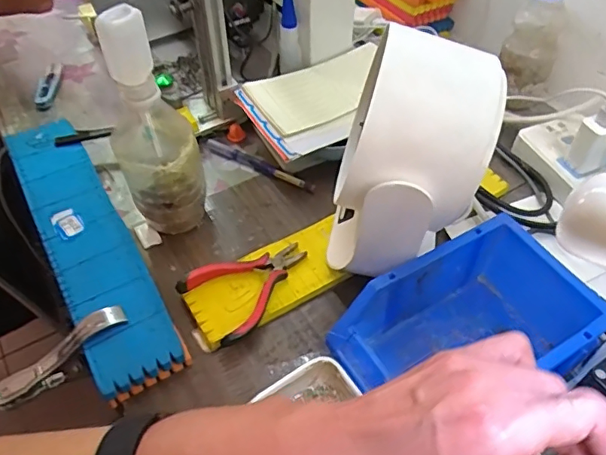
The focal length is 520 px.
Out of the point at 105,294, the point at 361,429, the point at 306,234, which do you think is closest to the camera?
the point at 361,429

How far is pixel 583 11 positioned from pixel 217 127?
43.4 cm

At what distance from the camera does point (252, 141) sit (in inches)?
25.19

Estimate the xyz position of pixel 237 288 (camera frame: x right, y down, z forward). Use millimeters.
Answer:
(-59, 56, 479)

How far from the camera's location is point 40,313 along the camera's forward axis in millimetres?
790

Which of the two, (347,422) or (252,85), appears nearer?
(347,422)

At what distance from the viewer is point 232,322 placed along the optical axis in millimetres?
459

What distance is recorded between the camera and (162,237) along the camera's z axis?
544mm

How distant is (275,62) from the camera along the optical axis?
64.8cm

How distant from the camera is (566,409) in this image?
198 mm

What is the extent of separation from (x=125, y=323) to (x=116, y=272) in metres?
0.06

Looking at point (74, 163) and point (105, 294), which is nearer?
point (105, 294)

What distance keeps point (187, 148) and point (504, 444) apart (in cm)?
37.0

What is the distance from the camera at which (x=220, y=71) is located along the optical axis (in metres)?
0.58

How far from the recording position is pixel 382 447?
21.2 centimetres

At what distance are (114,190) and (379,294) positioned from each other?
34.7 centimetres

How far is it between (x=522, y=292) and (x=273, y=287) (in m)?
0.22

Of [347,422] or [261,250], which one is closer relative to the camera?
[347,422]

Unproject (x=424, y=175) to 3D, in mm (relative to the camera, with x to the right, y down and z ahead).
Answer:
(86, -36, 367)

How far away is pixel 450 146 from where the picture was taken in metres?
0.36

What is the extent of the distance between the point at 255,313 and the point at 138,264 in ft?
0.39

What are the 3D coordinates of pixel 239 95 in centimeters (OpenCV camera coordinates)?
(-7.2, -14.9, 59.4)

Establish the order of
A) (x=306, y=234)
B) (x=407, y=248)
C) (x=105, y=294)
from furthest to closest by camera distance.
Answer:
(x=306, y=234) > (x=105, y=294) > (x=407, y=248)
